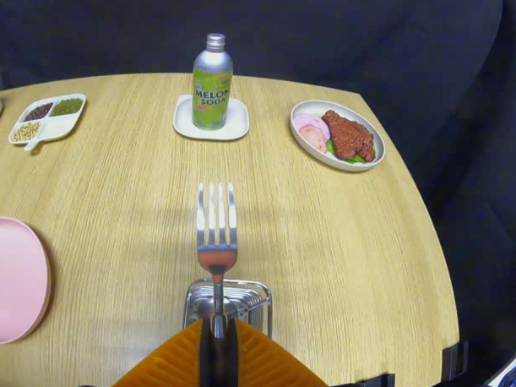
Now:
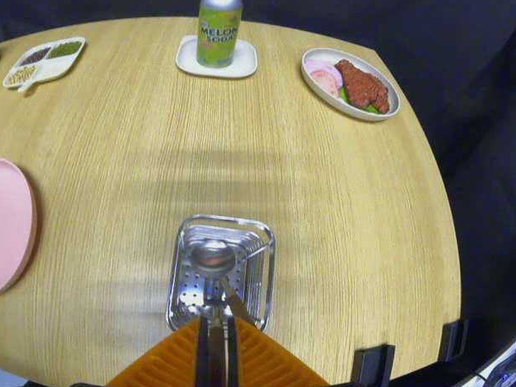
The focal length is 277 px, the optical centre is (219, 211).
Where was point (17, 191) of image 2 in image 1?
[30, 249]
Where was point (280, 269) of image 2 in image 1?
[279, 318]
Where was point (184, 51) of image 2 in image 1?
[180, 114]
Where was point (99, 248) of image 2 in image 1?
[112, 305]
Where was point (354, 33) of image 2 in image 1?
[339, 77]
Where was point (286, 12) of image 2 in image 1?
[273, 64]
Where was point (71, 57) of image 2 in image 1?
[73, 115]
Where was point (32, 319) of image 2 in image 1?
[49, 367]
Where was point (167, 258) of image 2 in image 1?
[175, 314]
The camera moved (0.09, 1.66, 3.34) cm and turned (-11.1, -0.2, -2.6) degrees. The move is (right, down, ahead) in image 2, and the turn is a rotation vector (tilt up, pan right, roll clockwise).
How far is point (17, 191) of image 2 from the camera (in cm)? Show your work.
In image 1: (30, 249)
Lens distortion: too large to triangulate
Estimated depth: about 29.4 cm
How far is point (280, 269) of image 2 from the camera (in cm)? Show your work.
In image 1: (279, 318)
Lens distortion: too large to triangulate
Estimated depth: about 30.4 cm
